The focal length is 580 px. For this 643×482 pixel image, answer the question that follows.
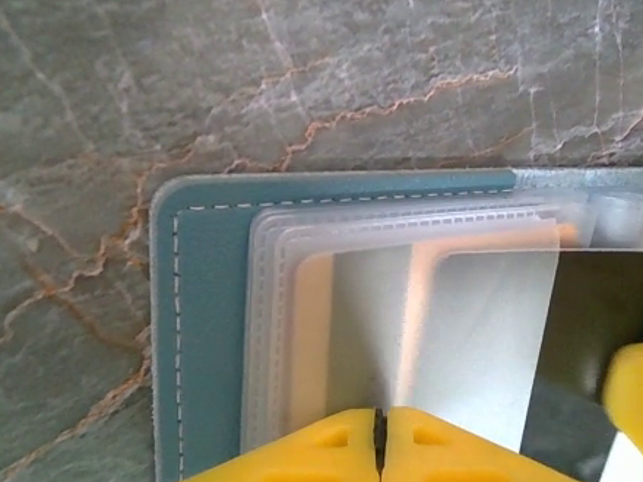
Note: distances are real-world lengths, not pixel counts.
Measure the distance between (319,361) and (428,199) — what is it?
3.1cm

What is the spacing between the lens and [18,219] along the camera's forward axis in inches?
2.75

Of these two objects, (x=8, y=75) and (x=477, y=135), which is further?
(x=477, y=135)

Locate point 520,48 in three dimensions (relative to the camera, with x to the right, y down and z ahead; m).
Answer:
(0.032, -0.031, 0.088)

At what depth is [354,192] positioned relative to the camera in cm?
8.6

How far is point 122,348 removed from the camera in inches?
3.21

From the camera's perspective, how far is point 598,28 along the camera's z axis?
0.304 feet

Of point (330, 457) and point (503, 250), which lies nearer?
point (330, 457)

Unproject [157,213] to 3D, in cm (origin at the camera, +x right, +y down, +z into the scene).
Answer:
(-2.1, -0.4, 7.5)

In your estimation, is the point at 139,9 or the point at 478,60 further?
the point at 478,60

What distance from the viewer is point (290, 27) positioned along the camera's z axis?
73 millimetres

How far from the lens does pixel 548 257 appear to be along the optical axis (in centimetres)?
10.0

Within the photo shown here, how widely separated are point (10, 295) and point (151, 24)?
37 millimetres

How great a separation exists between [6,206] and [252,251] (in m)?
0.030

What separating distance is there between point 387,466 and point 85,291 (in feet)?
0.146

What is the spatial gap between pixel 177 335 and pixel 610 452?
10.4 cm

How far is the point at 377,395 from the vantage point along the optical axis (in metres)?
0.095

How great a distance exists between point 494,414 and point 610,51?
7.0 cm

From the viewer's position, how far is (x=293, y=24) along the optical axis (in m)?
0.073

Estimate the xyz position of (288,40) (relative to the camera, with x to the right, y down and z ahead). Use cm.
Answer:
(-0.4, -2.6, 7.4)

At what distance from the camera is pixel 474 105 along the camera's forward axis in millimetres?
89
